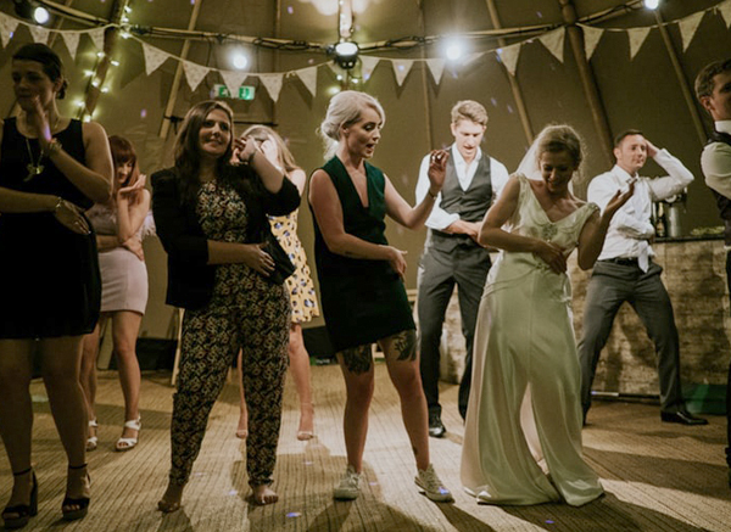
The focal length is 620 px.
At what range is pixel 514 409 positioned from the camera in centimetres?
214

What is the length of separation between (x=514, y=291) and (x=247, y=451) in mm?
1080

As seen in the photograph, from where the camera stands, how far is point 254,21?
19.5 feet

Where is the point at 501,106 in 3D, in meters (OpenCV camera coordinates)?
(1.29, -1.51, 5.88)

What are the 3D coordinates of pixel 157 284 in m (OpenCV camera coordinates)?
(-1.90, 0.17, 5.67)

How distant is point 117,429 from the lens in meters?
3.31

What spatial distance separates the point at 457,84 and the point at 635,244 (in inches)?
123

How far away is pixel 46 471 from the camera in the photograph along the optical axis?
250 centimetres

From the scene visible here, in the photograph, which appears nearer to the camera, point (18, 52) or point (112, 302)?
point (18, 52)

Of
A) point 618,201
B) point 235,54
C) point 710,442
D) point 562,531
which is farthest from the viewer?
point 235,54

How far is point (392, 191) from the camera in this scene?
7.66 feet

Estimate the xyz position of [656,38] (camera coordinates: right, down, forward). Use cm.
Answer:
(241, -189, 514)

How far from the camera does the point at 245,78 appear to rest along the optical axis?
230 inches

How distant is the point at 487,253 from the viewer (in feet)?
10.5

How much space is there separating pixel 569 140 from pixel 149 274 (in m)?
4.37

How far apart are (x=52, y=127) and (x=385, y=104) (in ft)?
14.6

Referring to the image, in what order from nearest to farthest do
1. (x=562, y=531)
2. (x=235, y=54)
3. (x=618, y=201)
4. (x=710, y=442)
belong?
(x=562, y=531)
(x=618, y=201)
(x=710, y=442)
(x=235, y=54)

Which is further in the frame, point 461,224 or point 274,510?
point 461,224

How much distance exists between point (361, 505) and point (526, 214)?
3.82 feet

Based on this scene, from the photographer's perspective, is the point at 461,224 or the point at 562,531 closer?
the point at 562,531

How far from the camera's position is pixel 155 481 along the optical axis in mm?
2359

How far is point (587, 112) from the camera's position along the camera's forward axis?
5594 millimetres

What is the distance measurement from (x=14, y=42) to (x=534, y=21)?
4.39 meters
